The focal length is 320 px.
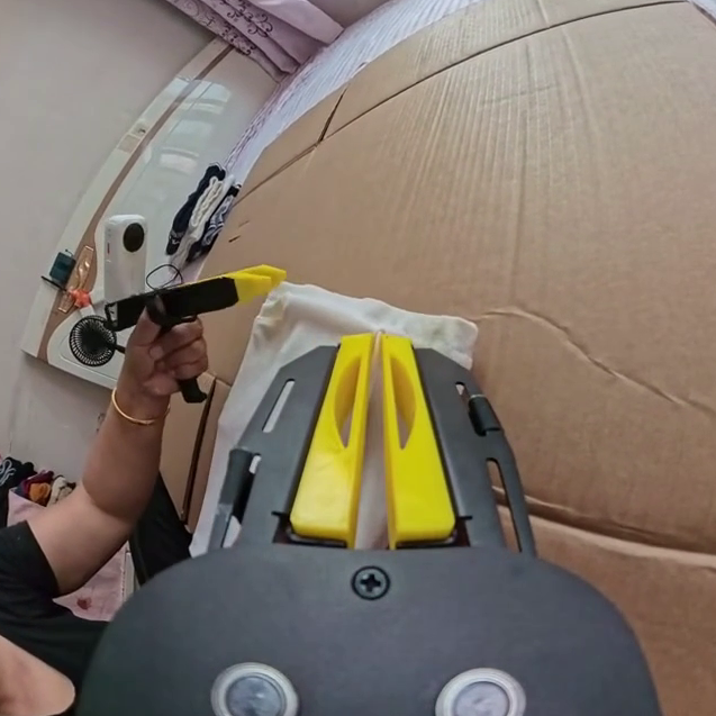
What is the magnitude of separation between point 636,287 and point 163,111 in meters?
3.81

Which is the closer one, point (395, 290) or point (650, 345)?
point (650, 345)

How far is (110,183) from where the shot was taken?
208.1cm

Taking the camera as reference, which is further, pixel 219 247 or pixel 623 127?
pixel 219 247

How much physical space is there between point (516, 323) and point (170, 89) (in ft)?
12.88

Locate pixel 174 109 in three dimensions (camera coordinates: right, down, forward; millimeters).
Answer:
(-1896, -2459, 2268)

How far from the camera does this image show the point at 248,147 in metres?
2.25

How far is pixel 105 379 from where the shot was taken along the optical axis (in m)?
2.17

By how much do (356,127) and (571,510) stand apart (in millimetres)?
1071

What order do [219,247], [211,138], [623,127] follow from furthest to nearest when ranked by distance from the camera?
[211,138] → [219,247] → [623,127]

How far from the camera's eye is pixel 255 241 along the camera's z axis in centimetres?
109.6

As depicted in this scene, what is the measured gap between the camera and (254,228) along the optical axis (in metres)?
1.18

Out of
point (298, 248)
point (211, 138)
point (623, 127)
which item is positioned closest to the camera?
point (623, 127)

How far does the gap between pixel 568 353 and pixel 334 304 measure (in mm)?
333

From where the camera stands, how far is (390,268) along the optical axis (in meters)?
0.49

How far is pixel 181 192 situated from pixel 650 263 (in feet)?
10.77

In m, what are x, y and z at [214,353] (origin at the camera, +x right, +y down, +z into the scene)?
(-0.471, -0.011, 0.977)

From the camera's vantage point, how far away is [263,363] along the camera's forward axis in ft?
2.10

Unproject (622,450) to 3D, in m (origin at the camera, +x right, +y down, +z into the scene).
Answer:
(0.220, 0.081, 0.204)

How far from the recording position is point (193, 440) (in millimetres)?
909

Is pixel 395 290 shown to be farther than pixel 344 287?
No

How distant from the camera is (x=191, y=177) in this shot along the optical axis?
248.0 centimetres

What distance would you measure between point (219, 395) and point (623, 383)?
2.916 ft
